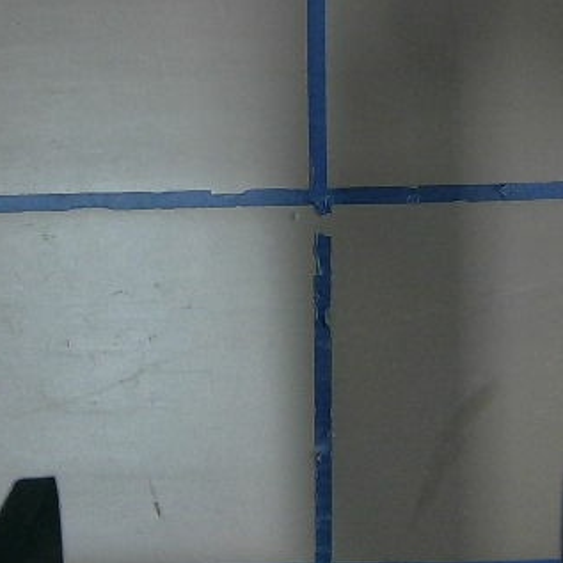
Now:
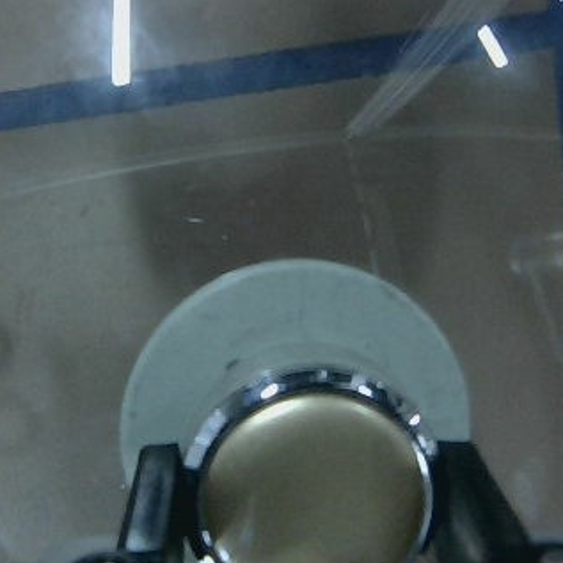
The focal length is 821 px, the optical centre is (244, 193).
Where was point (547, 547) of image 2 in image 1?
on the gripper
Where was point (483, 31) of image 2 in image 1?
out of view
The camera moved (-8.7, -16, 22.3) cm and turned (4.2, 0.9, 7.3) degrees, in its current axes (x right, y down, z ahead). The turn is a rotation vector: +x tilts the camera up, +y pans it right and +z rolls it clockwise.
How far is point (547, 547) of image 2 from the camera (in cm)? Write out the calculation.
Same point in image 1: it moves with the camera, so can't triangulate
Estimated depth: about 11.7 cm
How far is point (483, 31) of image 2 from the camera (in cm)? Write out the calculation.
Same point in image 1: out of view, so can't triangulate
Estimated depth: about 21.3 cm
